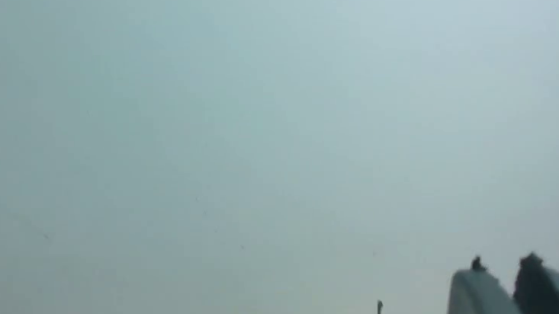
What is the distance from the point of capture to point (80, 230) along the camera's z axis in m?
0.783

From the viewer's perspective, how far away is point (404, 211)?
2.408ft

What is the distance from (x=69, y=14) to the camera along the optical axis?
28.93 inches

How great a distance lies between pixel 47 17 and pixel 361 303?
46.4 centimetres

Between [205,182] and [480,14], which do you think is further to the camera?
[205,182]

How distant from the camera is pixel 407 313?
762 millimetres

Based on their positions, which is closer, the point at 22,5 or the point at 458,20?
the point at 458,20

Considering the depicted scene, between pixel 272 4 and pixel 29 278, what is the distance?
1.403ft

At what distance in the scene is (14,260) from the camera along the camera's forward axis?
2.626 ft

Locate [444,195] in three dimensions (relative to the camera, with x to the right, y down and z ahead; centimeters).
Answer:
(16.9, 3.9, 72.4)

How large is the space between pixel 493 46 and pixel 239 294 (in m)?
0.376

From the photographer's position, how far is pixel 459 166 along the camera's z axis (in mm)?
715

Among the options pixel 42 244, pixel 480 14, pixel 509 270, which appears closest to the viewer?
pixel 480 14

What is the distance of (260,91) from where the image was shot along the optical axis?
2.378 feet

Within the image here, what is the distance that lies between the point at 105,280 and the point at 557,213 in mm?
492

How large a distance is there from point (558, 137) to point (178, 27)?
1.298 ft

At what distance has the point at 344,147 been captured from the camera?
28.59 inches

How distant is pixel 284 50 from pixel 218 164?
14.1 centimetres

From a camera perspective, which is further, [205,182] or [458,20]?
[205,182]

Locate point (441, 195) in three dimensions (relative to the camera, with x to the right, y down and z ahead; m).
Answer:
(0.166, 0.039, 0.725)

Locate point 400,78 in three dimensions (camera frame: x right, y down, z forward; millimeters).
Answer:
(121, -79, 705)

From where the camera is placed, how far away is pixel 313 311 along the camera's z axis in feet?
2.547

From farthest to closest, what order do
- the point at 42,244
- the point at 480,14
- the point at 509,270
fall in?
1. the point at 42,244
2. the point at 509,270
3. the point at 480,14
